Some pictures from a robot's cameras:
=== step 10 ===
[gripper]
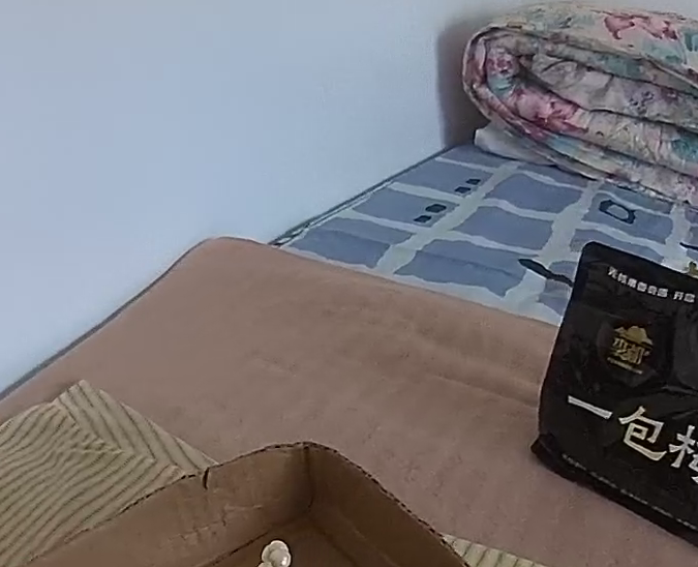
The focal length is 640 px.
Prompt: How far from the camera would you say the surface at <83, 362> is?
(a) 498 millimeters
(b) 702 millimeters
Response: (a) 498 millimeters

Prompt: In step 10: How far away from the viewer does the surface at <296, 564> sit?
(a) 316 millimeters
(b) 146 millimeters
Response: (a) 316 millimeters

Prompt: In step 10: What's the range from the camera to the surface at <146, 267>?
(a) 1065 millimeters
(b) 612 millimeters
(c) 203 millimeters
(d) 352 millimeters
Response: (b) 612 millimeters

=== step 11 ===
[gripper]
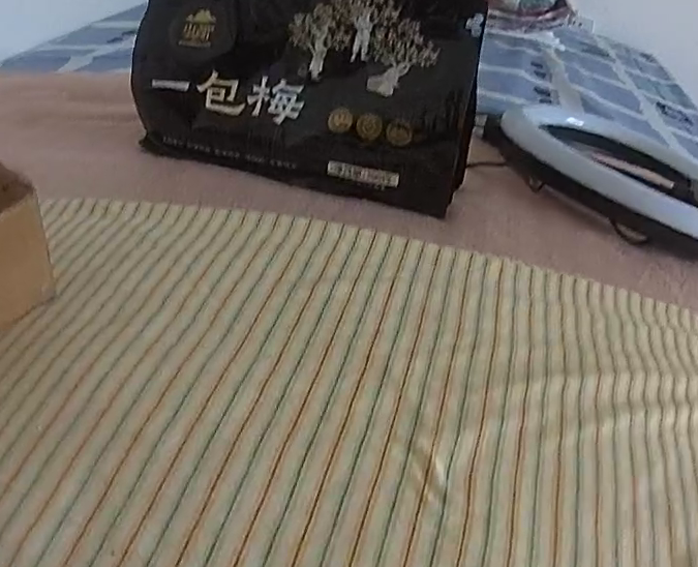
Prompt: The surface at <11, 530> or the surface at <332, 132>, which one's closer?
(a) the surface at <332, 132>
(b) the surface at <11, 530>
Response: (b) the surface at <11, 530>

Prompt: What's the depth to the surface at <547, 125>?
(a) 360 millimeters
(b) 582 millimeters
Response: (b) 582 millimeters

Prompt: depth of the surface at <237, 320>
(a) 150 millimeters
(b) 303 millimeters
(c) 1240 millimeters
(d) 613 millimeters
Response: (b) 303 millimeters

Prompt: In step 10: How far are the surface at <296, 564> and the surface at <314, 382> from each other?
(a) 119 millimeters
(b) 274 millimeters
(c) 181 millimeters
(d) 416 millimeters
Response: (c) 181 millimeters

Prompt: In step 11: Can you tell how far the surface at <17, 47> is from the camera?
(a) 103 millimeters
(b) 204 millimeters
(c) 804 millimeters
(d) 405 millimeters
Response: (c) 804 millimeters

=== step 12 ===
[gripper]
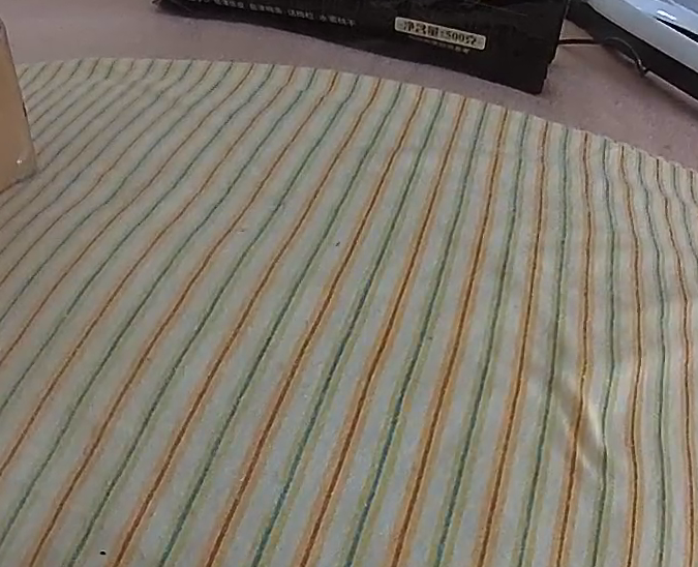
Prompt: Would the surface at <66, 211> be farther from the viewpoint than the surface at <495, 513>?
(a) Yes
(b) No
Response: (a) Yes

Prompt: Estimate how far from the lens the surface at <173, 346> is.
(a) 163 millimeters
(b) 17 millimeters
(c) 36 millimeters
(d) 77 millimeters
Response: (a) 163 millimeters

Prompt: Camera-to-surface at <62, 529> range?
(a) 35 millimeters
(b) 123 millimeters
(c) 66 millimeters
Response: (b) 123 millimeters

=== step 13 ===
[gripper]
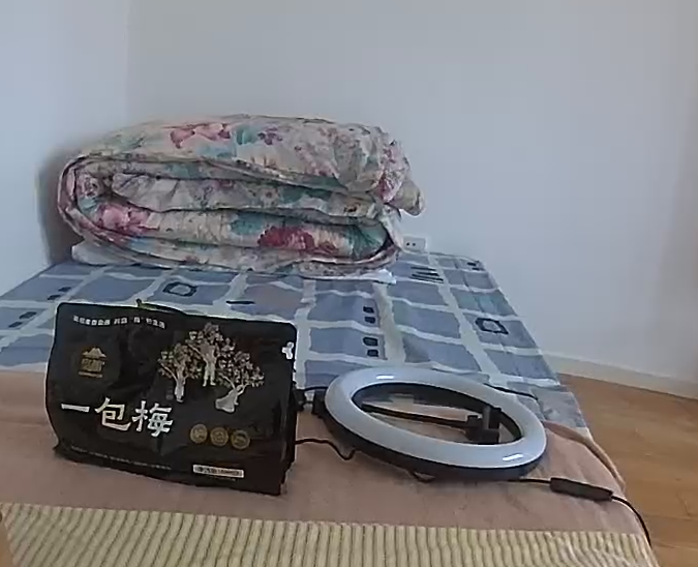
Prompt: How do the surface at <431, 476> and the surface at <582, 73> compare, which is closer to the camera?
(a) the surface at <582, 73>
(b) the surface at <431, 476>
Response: (b) the surface at <431, 476>

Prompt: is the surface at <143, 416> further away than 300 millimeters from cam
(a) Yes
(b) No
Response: (a) Yes

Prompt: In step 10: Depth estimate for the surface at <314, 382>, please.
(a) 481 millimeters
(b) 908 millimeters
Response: (a) 481 millimeters

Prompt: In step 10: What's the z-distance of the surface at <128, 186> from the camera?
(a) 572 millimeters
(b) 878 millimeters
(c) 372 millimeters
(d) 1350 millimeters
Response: (a) 572 millimeters

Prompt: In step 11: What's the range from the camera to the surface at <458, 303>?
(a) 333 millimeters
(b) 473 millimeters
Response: (a) 333 millimeters

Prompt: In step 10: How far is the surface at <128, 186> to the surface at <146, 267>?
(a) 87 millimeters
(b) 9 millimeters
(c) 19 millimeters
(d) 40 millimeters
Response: (a) 87 millimeters

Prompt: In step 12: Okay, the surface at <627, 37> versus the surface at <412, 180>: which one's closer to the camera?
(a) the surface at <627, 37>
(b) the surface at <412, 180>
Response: (b) the surface at <412, 180>

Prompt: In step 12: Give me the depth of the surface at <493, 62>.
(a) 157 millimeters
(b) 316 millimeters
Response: (b) 316 millimeters

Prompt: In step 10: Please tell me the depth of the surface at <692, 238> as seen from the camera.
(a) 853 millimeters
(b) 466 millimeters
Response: (a) 853 millimeters

